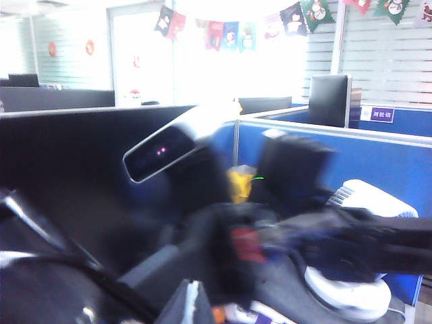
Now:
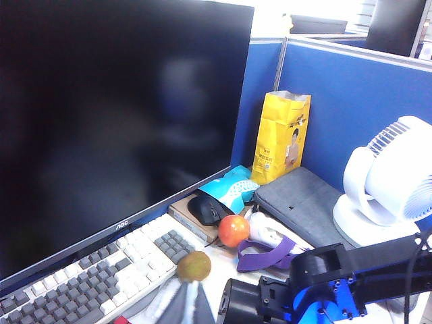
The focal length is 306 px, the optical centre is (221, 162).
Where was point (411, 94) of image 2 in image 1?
[351, 159]
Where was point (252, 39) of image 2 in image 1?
hidden
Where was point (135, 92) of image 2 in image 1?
[95, 195]
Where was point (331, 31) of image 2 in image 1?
[278, 107]
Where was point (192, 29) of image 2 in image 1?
[147, 132]
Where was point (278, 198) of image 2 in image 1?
hidden
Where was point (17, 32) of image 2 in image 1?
out of view
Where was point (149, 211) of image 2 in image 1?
hidden
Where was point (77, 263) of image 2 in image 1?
out of view
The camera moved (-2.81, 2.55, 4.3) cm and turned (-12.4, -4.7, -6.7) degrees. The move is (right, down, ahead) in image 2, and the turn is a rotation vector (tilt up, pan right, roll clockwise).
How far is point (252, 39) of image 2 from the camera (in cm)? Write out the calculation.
Same point in image 1: hidden, so can't triangulate
Estimated depth ≈ 82.7 cm
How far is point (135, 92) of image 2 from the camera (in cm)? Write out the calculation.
Same point in image 1: (95, 195)
Lens distortion: small
Corrected for the turn = (95, 195) rotated by (12.4, 4.7, 6.7) degrees = (124, 115)
Parallax in y = 115 − 92 = 23 px
Pixels from centre = 115 − 162 = -47 px
Depth = (focal length × move down − pixels from centre × move ahead) / parallax = (306 × 2.55 − (-47) × 4.3) / 23 = (780.3 − (-202.1)) / 23 = 982.4 / 23 = 42.7 cm
